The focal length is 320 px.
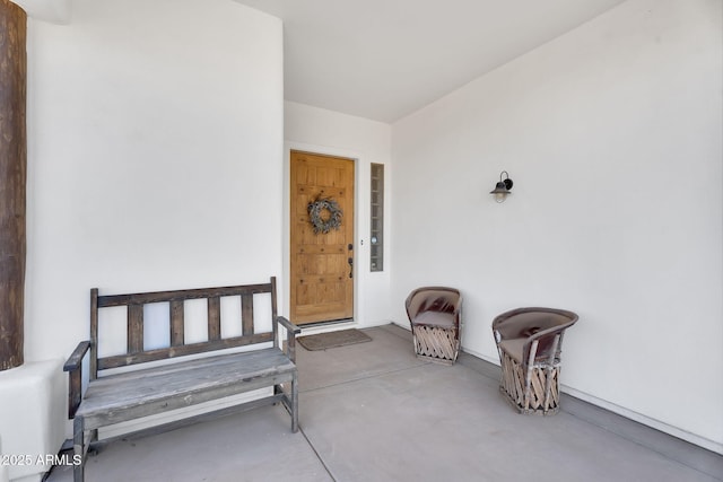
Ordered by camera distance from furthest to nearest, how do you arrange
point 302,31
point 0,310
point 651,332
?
point 302,31 > point 651,332 > point 0,310

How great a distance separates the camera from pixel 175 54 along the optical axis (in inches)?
85.0

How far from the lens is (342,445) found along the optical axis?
6.44ft

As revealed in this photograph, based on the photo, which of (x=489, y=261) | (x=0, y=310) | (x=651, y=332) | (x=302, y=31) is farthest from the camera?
(x=489, y=261)

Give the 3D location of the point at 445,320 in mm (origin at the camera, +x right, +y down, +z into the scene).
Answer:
(861, 809, 3238)

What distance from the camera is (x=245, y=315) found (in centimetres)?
237

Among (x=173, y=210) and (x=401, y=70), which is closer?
(x=173, y=210)

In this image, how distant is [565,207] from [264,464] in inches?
111

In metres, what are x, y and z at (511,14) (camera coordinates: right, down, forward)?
(1.13, -1.71, 2.39)

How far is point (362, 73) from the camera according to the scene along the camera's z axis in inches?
131

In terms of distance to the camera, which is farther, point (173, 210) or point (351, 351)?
point (351, 351)

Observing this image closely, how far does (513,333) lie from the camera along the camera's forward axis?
2705 mm

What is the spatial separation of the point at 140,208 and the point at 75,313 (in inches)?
28.4

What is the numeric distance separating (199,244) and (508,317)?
2.56 m

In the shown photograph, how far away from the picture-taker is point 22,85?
1725 millimetres

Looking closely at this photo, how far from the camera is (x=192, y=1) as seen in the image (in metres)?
2.21

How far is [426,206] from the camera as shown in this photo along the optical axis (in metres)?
4.04

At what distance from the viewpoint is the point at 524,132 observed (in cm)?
290

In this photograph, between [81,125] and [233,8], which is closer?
[81,125]

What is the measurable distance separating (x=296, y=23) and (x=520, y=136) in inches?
85.7

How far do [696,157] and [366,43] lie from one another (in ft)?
8.22

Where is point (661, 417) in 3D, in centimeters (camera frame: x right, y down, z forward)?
(196, 115, 207)

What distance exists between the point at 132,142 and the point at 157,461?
1.93m
